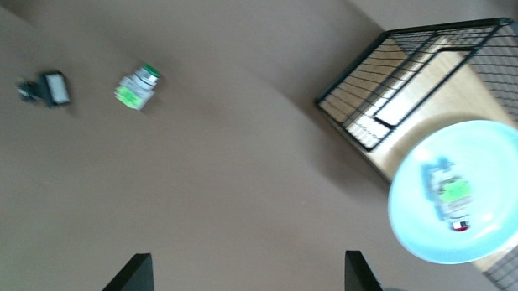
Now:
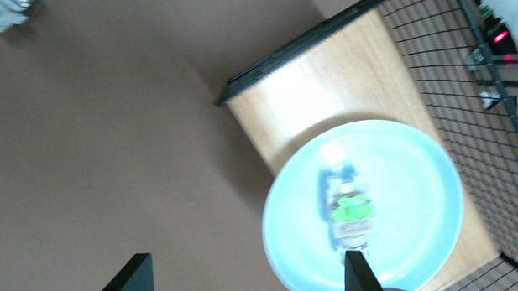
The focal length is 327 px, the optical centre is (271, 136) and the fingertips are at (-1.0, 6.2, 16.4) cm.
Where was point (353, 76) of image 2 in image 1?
[436, 91]
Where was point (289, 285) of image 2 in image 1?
[413, 251]
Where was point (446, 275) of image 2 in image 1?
out of view
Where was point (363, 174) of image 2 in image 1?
[458, 163]
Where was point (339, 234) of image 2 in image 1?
[448, 210]
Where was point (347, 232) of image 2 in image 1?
[453, 208]
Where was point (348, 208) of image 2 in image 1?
[452, 191]
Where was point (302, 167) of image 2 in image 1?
[409, 166]
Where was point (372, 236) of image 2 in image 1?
[472, 206]
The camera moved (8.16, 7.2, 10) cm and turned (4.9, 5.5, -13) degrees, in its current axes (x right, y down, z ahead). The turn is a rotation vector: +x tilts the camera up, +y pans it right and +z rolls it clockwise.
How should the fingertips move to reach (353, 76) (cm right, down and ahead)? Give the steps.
Same point in image 1: (436, 91)
Lens distortion: small
Corrected for the turn = (436, 91) rotated by (-4.9, -5.5, 13) degrees = (401, 153)
Disparity in y = 153 - 76 = 77 px
Pixels from centre = 153 - 136 = 17 px
Depth = (focal length · move down - pixels from centre · move ahead) / disparity = (327 · 7.2 - 17 · 10) / 77 = (2354.4 - 170) / 77 = 2184.4 / 77 = 28.4 cm
Right of the camera = (x - centre x) · depth / focal length = (353 - 271) · 28.4 / 327 = 7.1 cm
Down from the camera = (y - centre y) · depth / focal length = (76 - 136) · 28.4 / 327 = -5.2 cm
From the fingertips = (right, down, depth) - fingertips = (7.1, -5.2, 28.4) - (-1.0, 6.2, 16.4) = (8.1, -11.4, 12.0) cm
Would closing now pinch that exact spot? no
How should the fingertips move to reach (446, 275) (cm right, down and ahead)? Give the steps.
Same point in image 1: out of view, so can't triangulate
Depth ≈ 33.2 cm
Right of the camera ≈ 18.0 cm
Down from the camera ≈ 14.4 cm
From the fingertips = (right, down, depth) - fingertips = (18.0, 14.4, 33.2) - (-1.0, 6.2, 16.4) = (19.0, 8.2, 16.8) cm
Would closing now pinch that exact spot? no
